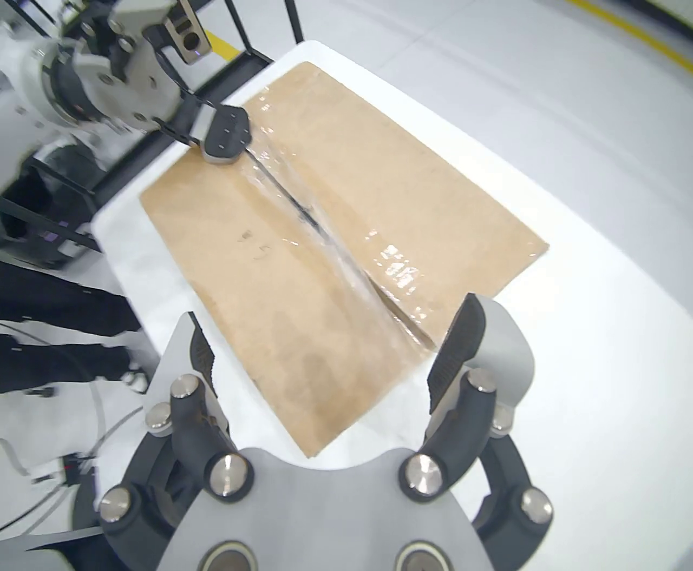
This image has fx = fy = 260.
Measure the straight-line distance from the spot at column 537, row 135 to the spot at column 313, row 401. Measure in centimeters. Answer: 149.7
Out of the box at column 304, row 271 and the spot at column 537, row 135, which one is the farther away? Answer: spot at column 537, row 135
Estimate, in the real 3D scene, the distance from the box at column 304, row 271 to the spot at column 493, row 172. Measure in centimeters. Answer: 34.9
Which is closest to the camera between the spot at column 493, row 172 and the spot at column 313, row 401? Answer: spot at column 313, row 401
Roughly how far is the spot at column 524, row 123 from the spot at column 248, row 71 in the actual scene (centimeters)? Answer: 120.0
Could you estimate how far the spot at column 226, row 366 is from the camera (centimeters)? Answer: 37.9
